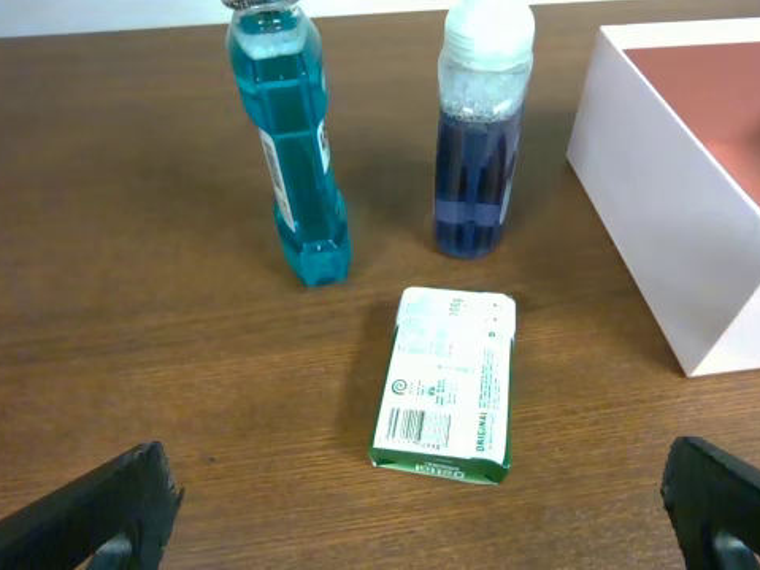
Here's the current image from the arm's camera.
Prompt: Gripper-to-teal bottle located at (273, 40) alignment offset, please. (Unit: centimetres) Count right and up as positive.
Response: [-5.7, 7.0]

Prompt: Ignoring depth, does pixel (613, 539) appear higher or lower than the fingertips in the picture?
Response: lower

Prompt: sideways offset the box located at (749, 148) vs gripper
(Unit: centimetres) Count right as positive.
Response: 24.3

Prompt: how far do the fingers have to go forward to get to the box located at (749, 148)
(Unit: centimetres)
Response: 32.0

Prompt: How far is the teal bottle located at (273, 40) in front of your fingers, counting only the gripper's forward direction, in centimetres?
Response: 14.4

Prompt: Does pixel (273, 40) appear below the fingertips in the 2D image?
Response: no

